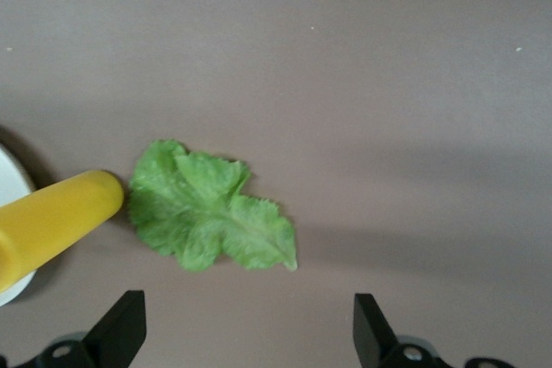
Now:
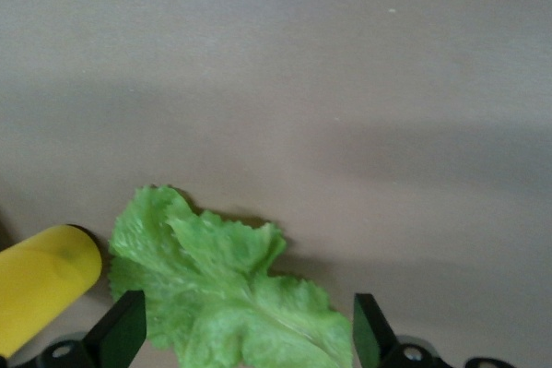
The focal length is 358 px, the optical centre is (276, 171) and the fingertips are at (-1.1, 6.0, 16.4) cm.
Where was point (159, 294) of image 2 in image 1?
[165, 215]
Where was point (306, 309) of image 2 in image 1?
[264, 220]
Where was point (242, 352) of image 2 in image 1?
[223, 246]
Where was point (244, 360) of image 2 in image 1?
[224, 251]
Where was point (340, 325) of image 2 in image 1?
[287, 231]
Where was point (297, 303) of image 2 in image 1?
[258, 216]
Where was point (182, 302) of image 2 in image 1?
[181, 221]
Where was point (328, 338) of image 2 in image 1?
[279, 240]
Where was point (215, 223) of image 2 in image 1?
[205, 158]
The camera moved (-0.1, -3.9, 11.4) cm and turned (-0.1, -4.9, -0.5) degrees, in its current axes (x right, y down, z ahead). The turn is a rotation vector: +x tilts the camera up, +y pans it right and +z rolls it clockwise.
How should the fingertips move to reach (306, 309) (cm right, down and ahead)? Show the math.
In image 1: (264, 220)
Lens distortion: small
Without the rotation = (264, 220) rotated by (0.1, 4.9, 0.5) degrees = (294, 219)
Shift in y = 219 − 309 = -90 px
Pixels from centre = 219 − 171 = 48 px
Depth = (focal length × move down − pixels from centre × move ahead) / shift = (358 × (-3.9) − 48 × 11.4) / (-90) = (-1396.2 − 547.2) / (-90) = -1943.4 / (-90) = 21.6 cm
Right of the camera = (x − centre x) × depth / focal length = (306 − 276) × 21.6 / 358 = 1.8 cm
Down from the camera = (y − centre y) × depth / focal length = (309 − 171) × 21.6 / 358 = 8.3 cm
From the fingertips = (right, down, depth) − fingertips = (1.8, 8.3, 21.6) − (-1.1, 6.0, 16.4) = (2.9, 2.3, 5.2) cm
Between the fingers? no
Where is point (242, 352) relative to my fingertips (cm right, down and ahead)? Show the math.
In image 1: (223, 246)
Lens distortion: small
Without the rotation = (223, 246) rotated by (0.1, 4.9, 0.5) degrees = (253, 244)
Shift in y = 244 − 352 = -108 px
Pixels from centre = 244 − 171 = 73 px
Depth = (focal length × move down − pixels from centre × move ahead) / shift = (358 × (-3.9) − 73 × 11.4) / (-108) = (-1396.2 − 832.2) / (-108) = -2228.4 / (-108) = 20.6 cm
Right of the camera = (x − centre x) × depth / focal length = (242 − 276) × 20.6 / 358 = -2.0 cm
Down from the camera = (y − centre y) × depth / focal length = (352 − 171) × 20.6 / 358 = 10.4 cm
From the fingertips = (right, down, depth) − fingertips = (-2.0, 10.4, 20.6) − (-1.1, 6.0, 16.4) = (-0.9, 4.4, 4.2) cm
Between the fingers? no
